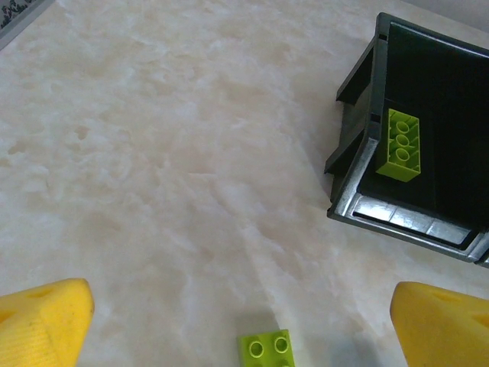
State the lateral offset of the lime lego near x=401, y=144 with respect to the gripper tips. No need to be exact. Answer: 14 cm to the right
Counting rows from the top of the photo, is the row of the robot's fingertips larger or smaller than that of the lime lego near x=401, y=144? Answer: Larger
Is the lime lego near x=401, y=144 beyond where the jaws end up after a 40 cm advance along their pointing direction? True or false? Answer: False
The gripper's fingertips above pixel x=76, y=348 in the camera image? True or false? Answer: True
